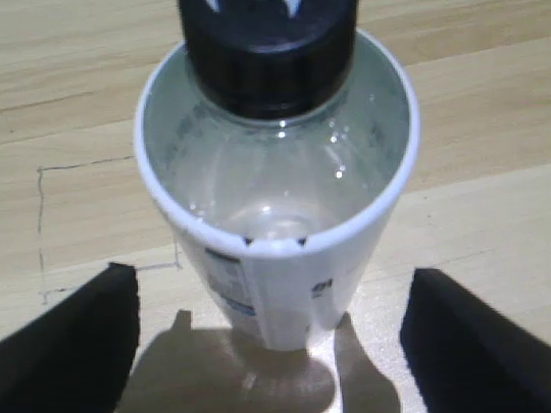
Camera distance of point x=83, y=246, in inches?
10.4 inches
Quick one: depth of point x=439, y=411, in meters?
0.106 meters
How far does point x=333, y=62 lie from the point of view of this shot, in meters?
0.081 meters
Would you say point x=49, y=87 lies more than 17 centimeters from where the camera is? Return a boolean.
True
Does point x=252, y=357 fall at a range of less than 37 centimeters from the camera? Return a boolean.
True
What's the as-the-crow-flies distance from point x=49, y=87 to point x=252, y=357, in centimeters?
20.3 centimeters
